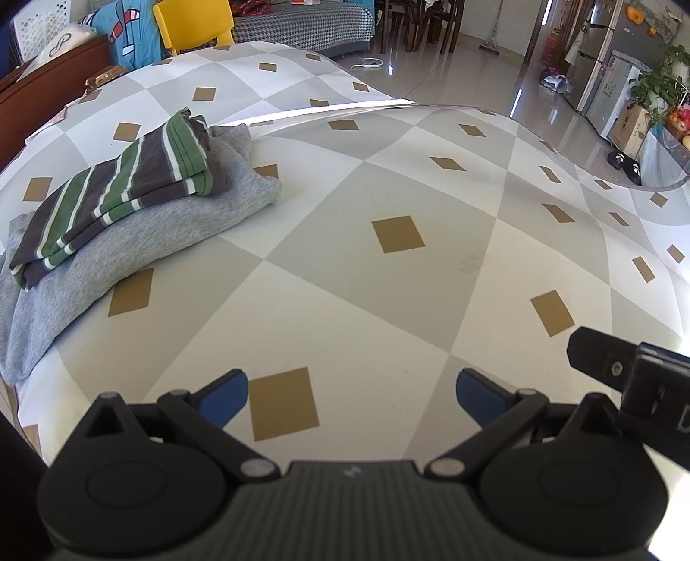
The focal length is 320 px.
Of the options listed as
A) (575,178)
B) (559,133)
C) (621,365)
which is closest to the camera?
(621,365)

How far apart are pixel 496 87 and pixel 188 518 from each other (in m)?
2.66

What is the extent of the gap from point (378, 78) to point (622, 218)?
145.6cm

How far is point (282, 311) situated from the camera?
24.2cm

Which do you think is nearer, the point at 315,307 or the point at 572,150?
the point at 315,307

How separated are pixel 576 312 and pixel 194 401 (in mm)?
335

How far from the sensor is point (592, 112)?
1750 millimetres

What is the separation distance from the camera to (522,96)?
1887 mm

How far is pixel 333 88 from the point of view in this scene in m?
0.67

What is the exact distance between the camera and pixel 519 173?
1.496 feet

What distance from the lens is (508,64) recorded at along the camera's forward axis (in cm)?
272.2

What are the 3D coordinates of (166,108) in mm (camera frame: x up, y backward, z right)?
(358, -456, -351)

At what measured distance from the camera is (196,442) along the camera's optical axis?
0.215 feet

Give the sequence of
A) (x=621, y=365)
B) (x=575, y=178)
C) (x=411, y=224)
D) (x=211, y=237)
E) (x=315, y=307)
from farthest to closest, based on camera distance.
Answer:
(x=575, y=178) → (x=411, y=224) → (x=211, y=237) → (x=315, y=307) → (x=621, y=365)

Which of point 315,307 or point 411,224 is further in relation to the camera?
point 411,224

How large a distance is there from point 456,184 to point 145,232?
1.130 feet

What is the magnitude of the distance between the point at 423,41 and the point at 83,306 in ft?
10.89

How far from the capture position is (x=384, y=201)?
329 millimetres

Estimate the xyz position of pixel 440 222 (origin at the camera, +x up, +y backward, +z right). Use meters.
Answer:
(0.078, -0.320, 0.091)

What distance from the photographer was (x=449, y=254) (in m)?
0.29

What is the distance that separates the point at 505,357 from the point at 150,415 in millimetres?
244

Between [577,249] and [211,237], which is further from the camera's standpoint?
[577,249]

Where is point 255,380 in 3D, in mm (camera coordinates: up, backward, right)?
(-56, -207, -66)
